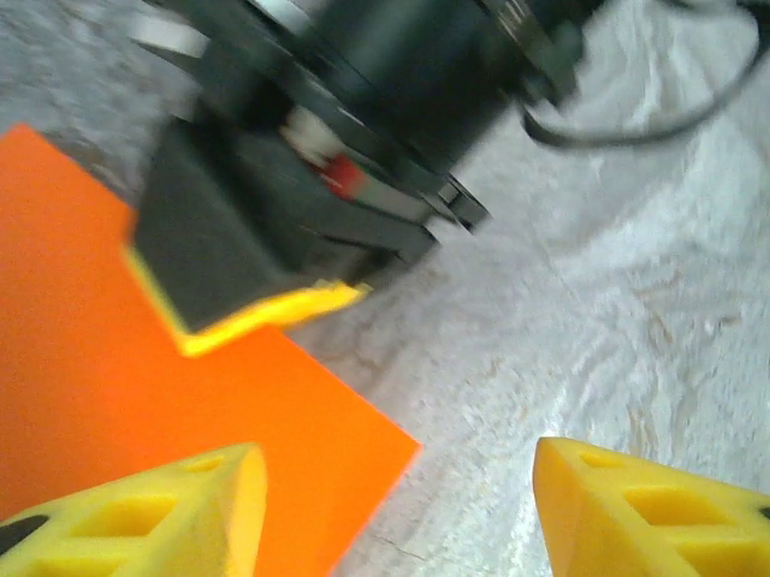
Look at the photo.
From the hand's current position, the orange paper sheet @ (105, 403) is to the left.
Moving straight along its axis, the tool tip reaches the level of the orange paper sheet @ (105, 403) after 6.0 cm.
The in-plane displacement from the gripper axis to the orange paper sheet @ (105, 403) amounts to 10.2 cm to the left and 3.5 cm down.
